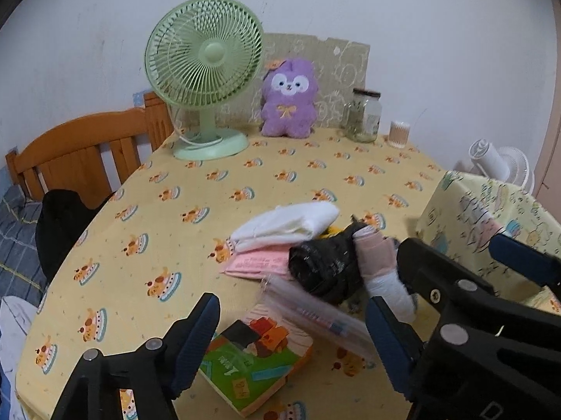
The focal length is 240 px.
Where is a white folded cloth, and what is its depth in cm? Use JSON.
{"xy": [288, 221], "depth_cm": 19.5}
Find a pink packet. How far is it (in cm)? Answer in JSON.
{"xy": [257, 263], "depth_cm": 21.3}
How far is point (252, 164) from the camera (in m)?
0.423
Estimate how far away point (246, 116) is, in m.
0.616
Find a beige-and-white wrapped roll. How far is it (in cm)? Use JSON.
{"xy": [381, 273], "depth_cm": 16.5}
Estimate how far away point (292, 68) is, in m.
0.506
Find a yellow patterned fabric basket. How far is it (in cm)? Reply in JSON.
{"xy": [478, 211], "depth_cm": 16.5}
